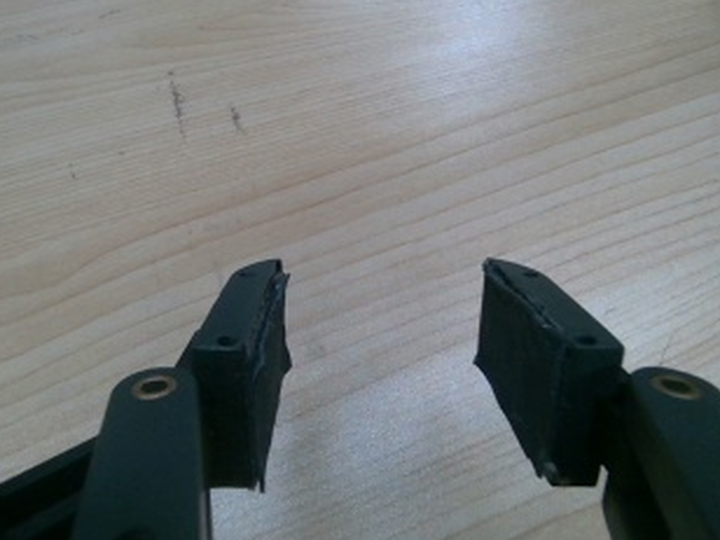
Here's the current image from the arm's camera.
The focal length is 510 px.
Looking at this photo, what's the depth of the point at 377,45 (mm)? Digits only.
216
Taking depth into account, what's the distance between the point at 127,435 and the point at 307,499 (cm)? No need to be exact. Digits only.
8
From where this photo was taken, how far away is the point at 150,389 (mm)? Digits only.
70
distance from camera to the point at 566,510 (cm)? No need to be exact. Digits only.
13
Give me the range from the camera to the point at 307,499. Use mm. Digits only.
126
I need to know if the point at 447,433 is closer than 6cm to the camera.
no
